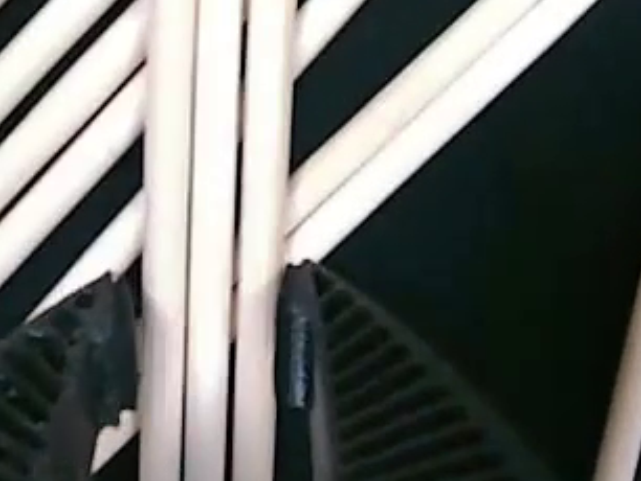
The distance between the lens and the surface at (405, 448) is 10.0 centimetres.
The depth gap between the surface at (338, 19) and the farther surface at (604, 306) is 2.2 centimetres.
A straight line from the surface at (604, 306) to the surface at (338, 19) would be 6.2 centimetres long.
